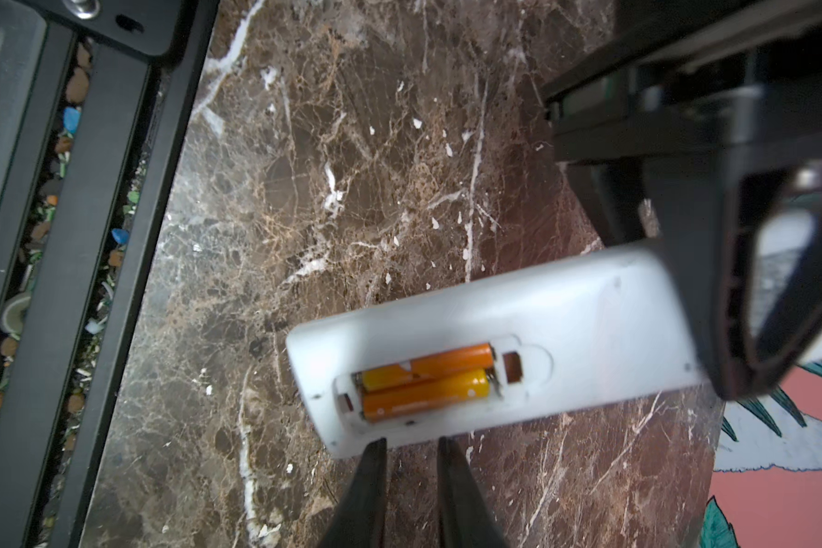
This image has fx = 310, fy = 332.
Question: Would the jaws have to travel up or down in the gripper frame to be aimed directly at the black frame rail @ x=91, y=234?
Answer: Move the gripper up.

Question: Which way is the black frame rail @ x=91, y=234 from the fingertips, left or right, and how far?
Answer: 16.1 cm left, more or less.

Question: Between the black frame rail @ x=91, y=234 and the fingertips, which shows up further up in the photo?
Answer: In the photo, the black frame rail @ x=91, y=234 appears further up.

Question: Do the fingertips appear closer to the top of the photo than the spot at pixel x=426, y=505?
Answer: Yes.

